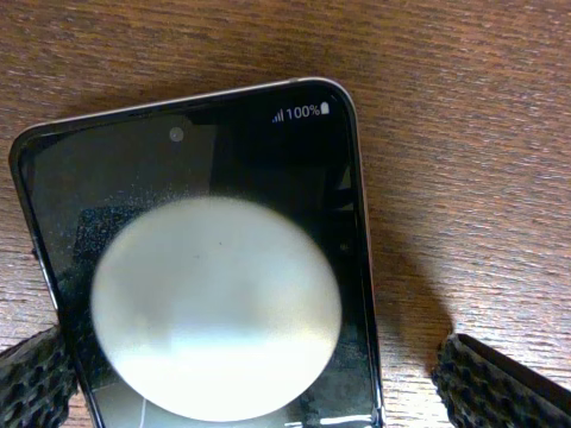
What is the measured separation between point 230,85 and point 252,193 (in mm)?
24

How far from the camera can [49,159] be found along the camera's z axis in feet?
0.270

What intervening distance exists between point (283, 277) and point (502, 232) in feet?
0.178

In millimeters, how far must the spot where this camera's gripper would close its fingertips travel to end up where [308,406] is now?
20

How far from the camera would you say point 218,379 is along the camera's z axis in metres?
0.093

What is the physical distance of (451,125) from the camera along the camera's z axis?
0.293ft

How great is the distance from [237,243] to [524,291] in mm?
73

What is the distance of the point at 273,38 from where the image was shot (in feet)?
0.272

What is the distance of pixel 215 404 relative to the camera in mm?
95

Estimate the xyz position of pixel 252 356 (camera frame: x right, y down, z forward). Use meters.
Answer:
(-0.008, 0.034, 0.092)

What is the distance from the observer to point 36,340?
79mm

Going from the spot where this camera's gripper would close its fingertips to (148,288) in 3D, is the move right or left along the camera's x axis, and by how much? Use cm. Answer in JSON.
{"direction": "left", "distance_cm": 2.6}

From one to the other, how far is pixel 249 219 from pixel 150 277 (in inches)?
1.05

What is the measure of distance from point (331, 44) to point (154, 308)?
72 mm

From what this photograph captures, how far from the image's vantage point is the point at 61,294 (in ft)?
0.294

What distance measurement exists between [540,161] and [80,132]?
0.105 meters

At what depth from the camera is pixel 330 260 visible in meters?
0.091

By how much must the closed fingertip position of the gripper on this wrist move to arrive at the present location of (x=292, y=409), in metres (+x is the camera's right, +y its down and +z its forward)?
(0.007, 0.017, 0.004)

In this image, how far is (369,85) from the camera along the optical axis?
8.6cm

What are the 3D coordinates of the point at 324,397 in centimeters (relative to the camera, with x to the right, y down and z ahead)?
(1.0, 4.7, 9.9)

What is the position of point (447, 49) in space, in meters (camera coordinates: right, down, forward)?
(0.036, -0.036, 0.086)
